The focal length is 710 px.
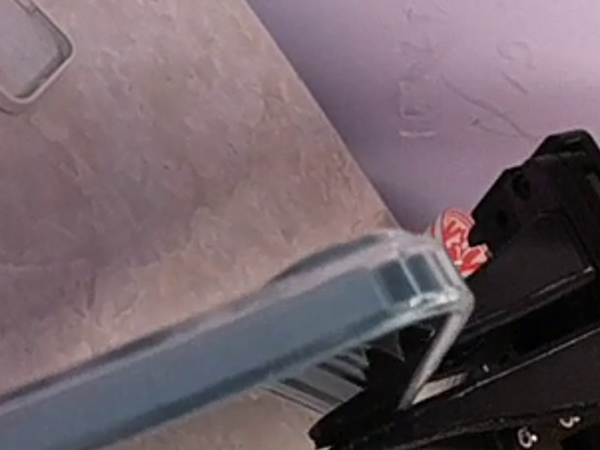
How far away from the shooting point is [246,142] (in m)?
0.516

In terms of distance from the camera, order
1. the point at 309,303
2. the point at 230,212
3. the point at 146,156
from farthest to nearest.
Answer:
the point at 230,212
the point at 146,156
the point at 309,303

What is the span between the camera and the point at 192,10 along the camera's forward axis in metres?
0.544

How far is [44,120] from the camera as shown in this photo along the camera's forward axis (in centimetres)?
36.4

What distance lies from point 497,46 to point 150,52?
33.5 cm

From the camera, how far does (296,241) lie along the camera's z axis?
50.5cm

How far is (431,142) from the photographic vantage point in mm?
691

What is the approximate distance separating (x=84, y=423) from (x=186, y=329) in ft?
0.050

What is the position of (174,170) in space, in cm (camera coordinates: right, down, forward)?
(-7.8, -3.4, 43.5)

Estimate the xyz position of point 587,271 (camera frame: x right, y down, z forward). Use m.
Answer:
(0.073, 0.012, 0.168)

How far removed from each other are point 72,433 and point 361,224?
53.3 cm

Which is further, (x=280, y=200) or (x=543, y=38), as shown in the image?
(x=543, y=38)

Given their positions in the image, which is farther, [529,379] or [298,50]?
[298,50]

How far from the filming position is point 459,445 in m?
0.185

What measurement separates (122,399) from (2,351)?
0.239 meters

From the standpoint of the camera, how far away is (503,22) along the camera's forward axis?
622mm

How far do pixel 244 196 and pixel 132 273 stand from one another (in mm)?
134

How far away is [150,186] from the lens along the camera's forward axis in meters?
0.410

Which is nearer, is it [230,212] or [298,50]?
[230,212]

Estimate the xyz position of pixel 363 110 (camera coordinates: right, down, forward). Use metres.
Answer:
(0.065, -0.116, 0.706)

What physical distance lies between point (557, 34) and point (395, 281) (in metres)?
0.602

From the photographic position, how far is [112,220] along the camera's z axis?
1.218ft

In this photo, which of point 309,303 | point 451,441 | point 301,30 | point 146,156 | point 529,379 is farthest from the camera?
point 301,30
